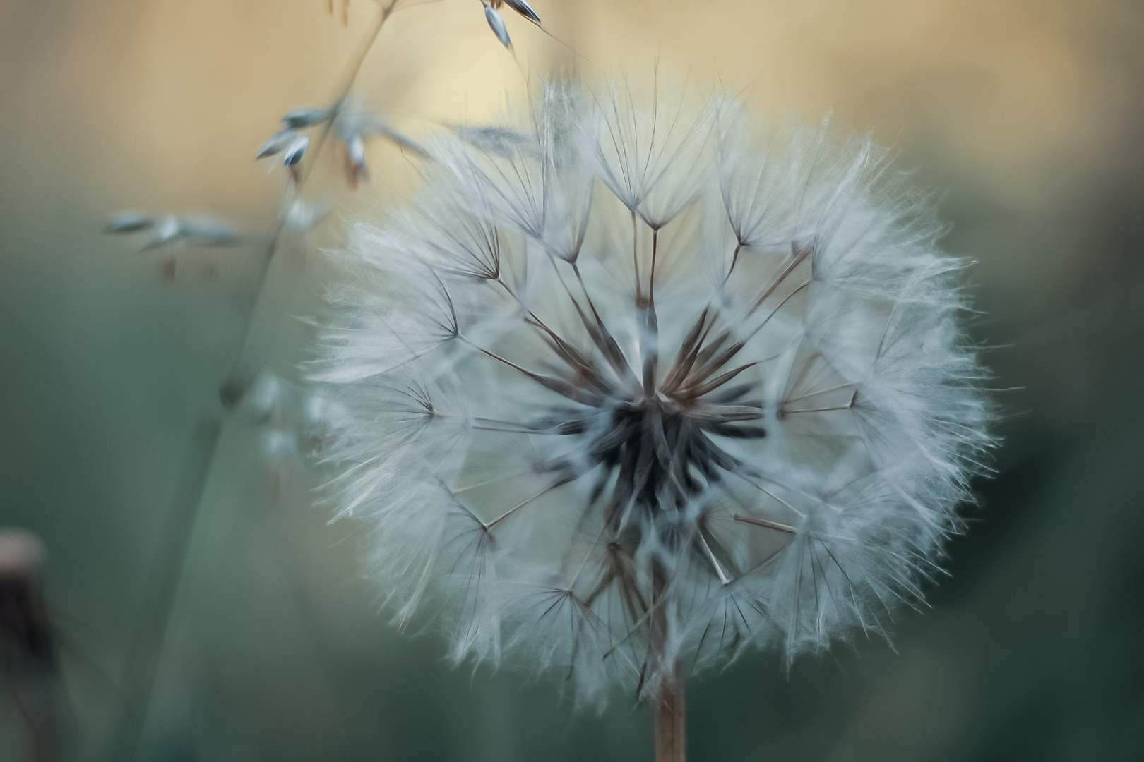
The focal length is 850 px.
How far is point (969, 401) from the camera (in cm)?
8.1
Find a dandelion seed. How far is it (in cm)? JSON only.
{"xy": [651, 391], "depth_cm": 7.3}
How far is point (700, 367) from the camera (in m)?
0.074
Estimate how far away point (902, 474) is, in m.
0.074
